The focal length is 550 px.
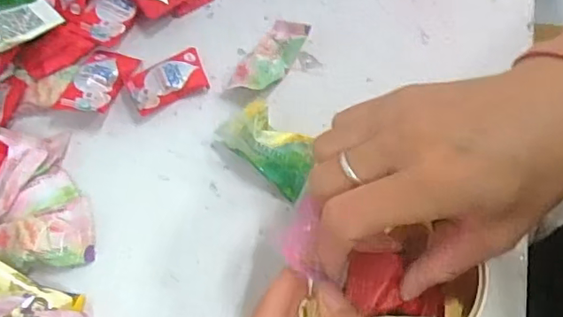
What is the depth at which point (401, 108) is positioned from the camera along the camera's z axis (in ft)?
0.804

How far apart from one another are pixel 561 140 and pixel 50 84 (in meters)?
0.306

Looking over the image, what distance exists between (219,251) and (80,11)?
206mm

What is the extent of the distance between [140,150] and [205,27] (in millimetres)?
101

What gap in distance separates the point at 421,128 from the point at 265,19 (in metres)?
0.195

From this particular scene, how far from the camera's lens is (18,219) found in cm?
32.6

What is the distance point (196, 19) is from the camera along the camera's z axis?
393 millimetres

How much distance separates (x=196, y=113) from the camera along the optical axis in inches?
14.23

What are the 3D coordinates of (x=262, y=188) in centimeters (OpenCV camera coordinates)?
(-1.2, 1.8, 33.6)

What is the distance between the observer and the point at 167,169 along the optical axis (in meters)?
0.347

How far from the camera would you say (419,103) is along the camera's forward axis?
9.59 inches

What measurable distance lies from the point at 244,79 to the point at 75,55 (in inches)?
4.79

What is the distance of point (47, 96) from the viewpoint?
1.193 feet

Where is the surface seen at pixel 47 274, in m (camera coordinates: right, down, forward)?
(-0.139, 0.068, 0.328)

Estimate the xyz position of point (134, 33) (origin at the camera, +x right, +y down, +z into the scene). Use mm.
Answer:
(-104, -88, 388)

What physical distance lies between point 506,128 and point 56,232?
0.249m

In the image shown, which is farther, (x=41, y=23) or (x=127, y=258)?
(x=41, y=23)

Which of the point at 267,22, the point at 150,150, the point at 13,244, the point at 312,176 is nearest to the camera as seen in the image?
the point at 312,176

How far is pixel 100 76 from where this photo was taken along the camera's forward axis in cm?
36.7

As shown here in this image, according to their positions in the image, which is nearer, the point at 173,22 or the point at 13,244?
the point at 13,244

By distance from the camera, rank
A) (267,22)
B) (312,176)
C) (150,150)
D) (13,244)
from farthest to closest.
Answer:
(267,22) > (150,150) > (13,244) > (312,176)

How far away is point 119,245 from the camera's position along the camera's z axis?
1.089 ft
